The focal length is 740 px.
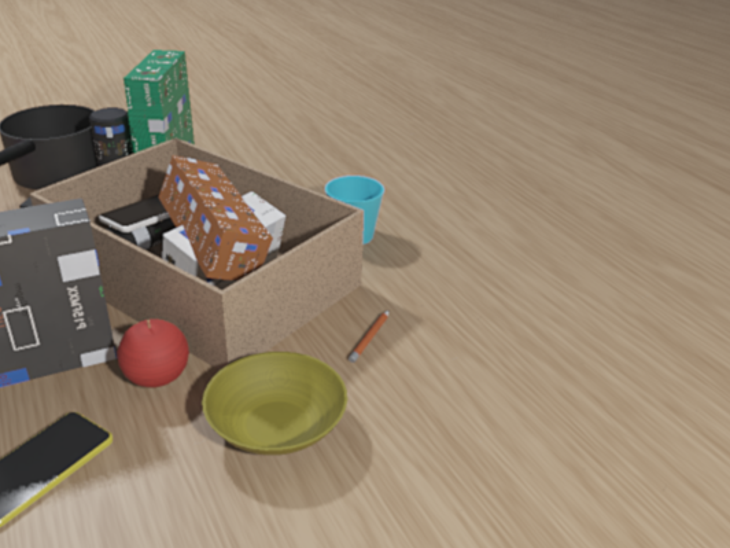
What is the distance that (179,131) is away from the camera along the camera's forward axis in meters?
1.289

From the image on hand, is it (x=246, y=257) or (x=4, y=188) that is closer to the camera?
(x=246, y=257)

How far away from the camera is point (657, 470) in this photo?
2.567ft

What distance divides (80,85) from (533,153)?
1.056 meters

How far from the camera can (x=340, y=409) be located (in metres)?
0.790

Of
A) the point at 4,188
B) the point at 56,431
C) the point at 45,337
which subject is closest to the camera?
the point at 56,431

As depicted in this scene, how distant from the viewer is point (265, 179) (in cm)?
108.3

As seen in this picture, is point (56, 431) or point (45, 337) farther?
point (45, 337)

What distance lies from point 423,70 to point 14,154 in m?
1.066

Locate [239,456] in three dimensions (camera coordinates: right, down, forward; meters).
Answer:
(-0.133, 0.193, 0.778)

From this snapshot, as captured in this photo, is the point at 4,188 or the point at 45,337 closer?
the point at 45,337

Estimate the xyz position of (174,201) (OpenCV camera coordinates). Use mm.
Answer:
(-256, -98, 989)

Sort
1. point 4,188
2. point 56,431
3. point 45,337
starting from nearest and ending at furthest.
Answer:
point 56,431 < point 45,337 < point 4,188

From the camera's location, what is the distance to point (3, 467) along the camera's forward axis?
0.743 metres

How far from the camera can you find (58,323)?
845 millimetres

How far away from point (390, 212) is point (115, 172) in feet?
1.455

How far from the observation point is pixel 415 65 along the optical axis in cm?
193.0

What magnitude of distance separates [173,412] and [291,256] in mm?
230

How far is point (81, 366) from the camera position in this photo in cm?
88.7

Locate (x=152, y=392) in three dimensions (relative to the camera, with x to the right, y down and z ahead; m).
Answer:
(-0.248, 0.138, 0.857)

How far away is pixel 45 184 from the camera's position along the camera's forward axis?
1.271 meters

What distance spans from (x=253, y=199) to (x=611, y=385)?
53.1 cm

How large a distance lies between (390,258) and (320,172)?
0.322 m
